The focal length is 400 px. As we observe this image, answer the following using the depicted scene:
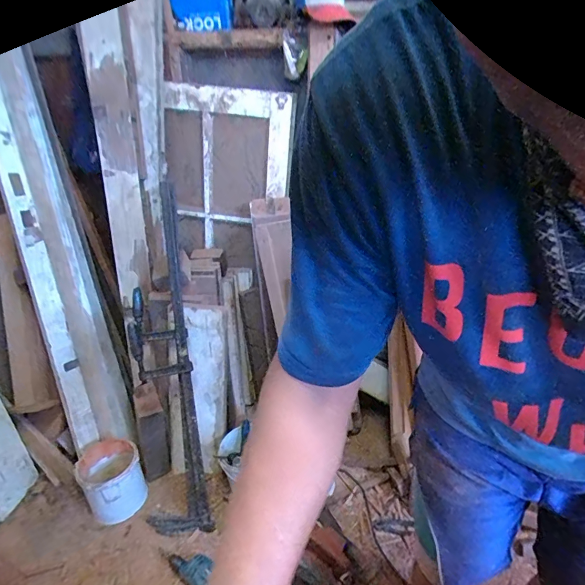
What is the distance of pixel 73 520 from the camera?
50.42 inches

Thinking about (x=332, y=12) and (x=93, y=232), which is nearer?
(x=332, y=12)

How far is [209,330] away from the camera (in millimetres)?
1261

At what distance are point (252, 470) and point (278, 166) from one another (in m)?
1.194

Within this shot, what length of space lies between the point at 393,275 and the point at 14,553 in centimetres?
141.4

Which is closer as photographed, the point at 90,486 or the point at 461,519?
the point at 461,519

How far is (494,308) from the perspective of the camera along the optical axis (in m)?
0.270

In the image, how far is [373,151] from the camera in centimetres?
23.5

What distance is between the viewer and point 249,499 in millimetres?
340

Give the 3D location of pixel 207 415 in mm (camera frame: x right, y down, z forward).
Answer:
(-278, 403, 1326)

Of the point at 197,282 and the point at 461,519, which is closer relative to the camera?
the point at 461,519

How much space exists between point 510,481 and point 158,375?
3.290 ft

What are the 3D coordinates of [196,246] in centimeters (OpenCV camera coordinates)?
(-36.6, -17.9, 153.7)

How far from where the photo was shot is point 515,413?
0.334 meters

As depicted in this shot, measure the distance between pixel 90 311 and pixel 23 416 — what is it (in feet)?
1.345

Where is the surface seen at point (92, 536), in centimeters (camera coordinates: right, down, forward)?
(-61.8, 75.2, 126.5)

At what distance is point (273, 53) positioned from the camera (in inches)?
49.62

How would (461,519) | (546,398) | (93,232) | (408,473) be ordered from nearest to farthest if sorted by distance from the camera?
(546,398) < (461,519) < (408,473) < (93,232)

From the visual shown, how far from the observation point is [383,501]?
127.2 centimetres

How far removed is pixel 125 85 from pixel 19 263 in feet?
2.100

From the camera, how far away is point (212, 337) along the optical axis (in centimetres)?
126.8

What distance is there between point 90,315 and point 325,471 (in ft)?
4.211

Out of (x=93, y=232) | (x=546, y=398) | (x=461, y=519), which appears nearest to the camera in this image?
(x=546, y=398)
